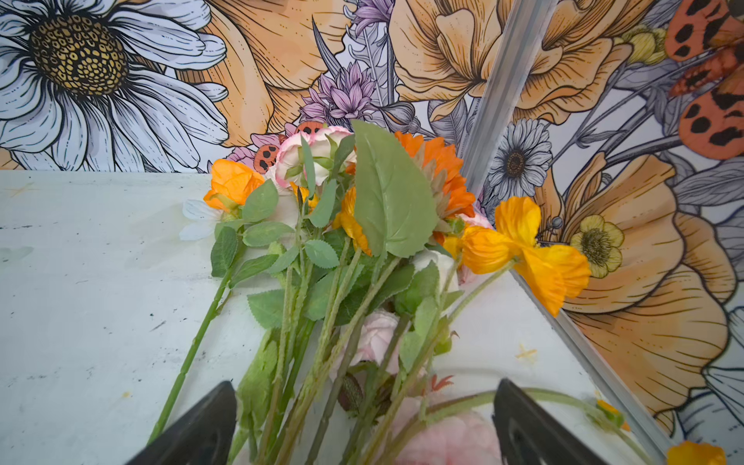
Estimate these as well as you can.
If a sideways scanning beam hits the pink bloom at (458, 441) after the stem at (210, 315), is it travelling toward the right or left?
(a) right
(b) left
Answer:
(a) right
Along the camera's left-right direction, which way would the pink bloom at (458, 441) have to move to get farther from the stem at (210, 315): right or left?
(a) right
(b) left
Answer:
(a) right
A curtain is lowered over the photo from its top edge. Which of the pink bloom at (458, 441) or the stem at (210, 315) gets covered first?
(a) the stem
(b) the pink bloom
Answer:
(a) the stem
